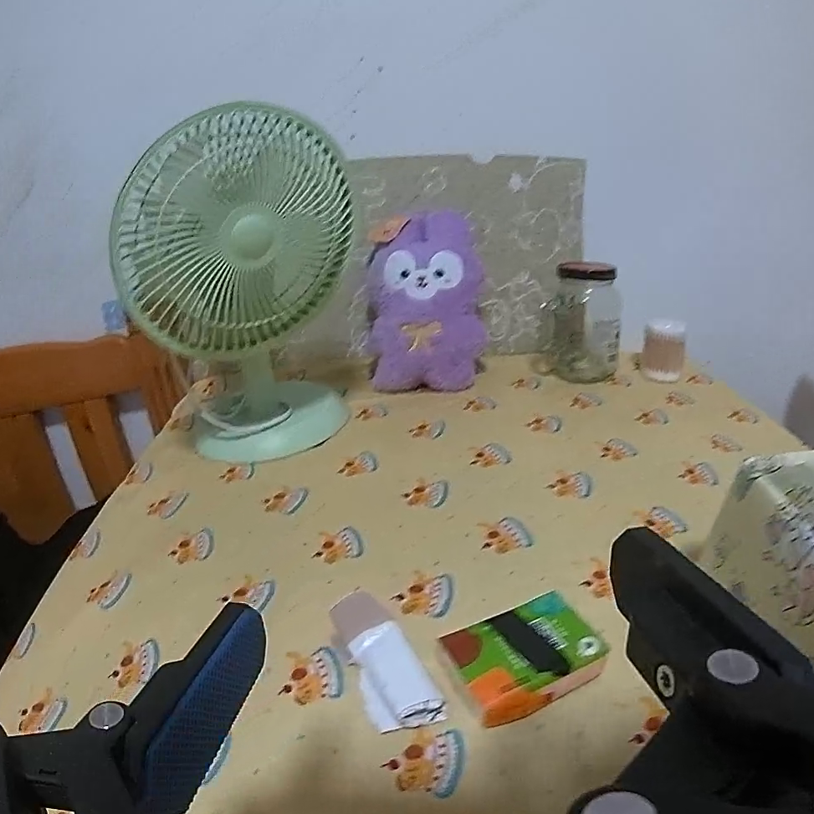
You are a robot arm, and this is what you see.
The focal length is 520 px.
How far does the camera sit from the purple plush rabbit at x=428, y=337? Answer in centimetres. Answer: around 56.2 cm
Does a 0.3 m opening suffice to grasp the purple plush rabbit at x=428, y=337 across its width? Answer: yes
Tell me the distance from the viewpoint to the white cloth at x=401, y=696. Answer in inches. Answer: around 8.9 in
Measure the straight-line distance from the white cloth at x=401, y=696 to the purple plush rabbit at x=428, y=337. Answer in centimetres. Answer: around 42.0 cm
